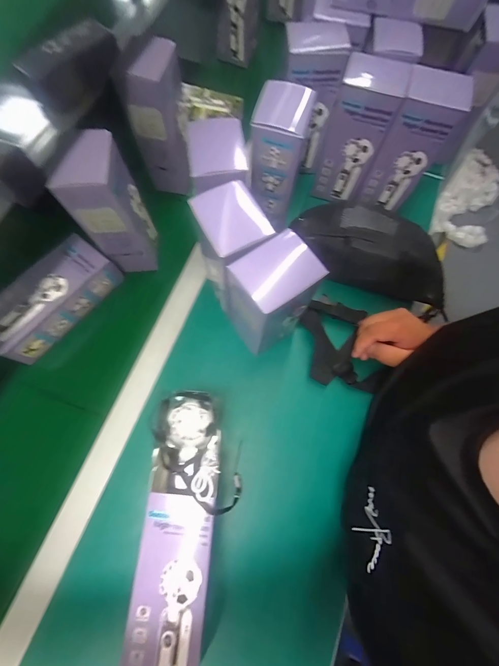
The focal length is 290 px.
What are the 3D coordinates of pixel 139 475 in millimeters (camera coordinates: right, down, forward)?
(-177, 229, 461)

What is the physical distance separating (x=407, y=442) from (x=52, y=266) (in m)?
0.512

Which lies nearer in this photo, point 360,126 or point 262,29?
point 360,126

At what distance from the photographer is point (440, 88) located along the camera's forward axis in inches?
15.63

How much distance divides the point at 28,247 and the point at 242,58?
656mm

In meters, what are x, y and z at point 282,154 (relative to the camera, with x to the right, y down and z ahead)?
(0.043, -0.228, 0.367)

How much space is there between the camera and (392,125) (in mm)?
393

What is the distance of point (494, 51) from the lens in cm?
40.5

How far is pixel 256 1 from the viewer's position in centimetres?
59.2

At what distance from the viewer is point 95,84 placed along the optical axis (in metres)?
0.622

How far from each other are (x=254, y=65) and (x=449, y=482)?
2.837 feet

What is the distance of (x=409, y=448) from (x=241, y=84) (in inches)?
33.29

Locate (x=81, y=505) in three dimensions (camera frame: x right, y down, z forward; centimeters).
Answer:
(-25.9, 26.6, 44.2)

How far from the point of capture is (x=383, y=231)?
1.424 feet

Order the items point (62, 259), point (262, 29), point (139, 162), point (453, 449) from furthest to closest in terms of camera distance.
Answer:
point (262, 29) → point (139, 162) → point (62, 259) → point (453, 449)

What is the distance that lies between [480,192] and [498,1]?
1343 mm

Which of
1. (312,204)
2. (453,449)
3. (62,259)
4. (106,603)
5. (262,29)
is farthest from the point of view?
(262,29)

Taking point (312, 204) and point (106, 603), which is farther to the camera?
point (312, 204)

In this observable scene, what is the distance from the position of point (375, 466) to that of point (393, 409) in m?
0.069

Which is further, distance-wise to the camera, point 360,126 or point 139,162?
point 139,162

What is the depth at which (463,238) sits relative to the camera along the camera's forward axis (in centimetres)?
135.9

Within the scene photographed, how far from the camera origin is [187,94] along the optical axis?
54.6 centimetres

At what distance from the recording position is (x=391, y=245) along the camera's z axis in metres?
0.416
